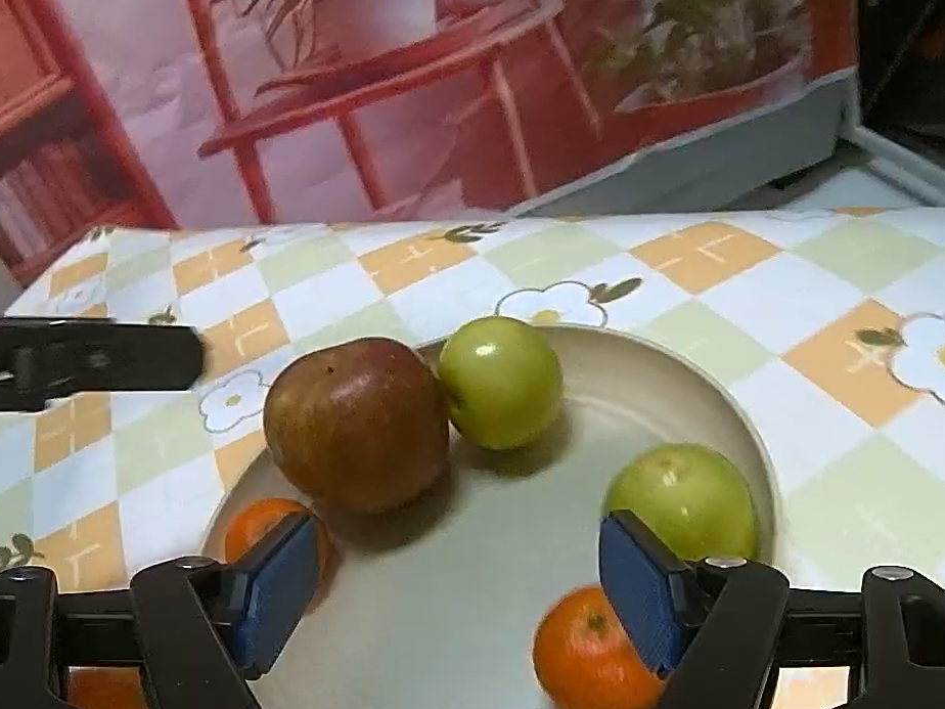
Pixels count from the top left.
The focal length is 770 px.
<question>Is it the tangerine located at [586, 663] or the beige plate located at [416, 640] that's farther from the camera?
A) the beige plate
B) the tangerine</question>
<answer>A</answer>
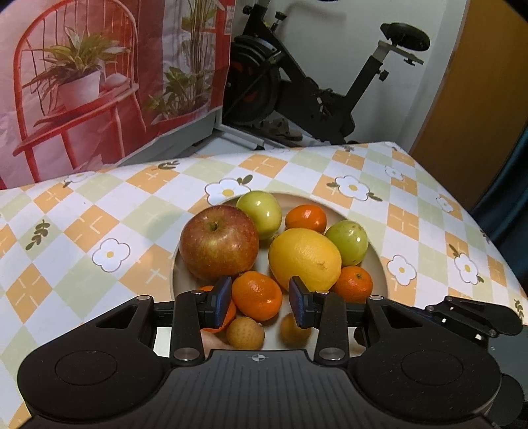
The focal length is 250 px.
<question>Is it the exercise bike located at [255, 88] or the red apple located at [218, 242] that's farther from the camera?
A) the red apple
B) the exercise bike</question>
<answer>B</answer>
